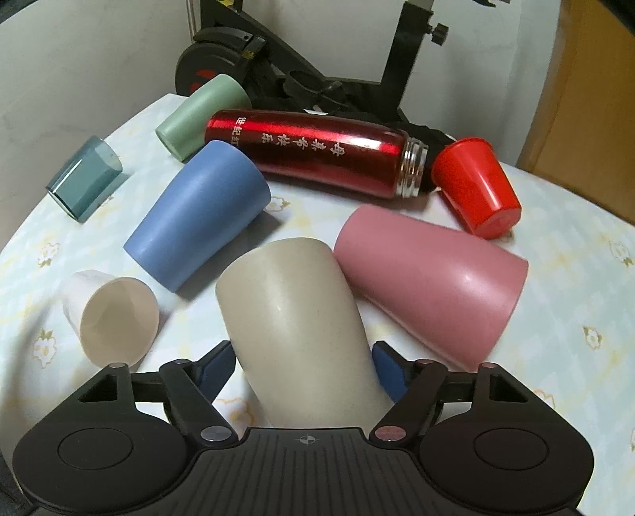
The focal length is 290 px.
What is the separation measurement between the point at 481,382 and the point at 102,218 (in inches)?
14.47

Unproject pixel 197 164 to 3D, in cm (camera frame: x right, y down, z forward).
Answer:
(-7.7, -8.0, 19.1)

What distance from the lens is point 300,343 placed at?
0.12 m

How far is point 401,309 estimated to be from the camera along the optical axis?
0.497 feet

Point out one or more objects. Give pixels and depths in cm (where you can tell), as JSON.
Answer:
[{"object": "beige cup", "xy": [294, 318], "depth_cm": 12.2}, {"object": "red thermos", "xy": [318, 153], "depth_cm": 21.7}, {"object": "table", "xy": [576, 278]}]

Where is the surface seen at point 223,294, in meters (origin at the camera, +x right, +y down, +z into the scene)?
(-0.040, 0.009, 0.143)

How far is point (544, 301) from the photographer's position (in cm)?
17.6

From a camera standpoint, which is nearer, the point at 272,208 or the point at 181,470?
the point at 181,470

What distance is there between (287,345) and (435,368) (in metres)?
0.06

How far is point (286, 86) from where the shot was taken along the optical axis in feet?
1.69

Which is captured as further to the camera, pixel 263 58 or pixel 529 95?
pixel 263 58

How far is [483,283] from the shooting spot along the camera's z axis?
119 mm

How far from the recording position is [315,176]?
23.4 cm

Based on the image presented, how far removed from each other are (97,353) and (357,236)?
0.18 m

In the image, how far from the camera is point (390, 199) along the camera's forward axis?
0.24m

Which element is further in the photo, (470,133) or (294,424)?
(470,133)

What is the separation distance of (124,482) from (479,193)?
23.9 centimetres

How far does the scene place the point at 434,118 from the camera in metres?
0.83
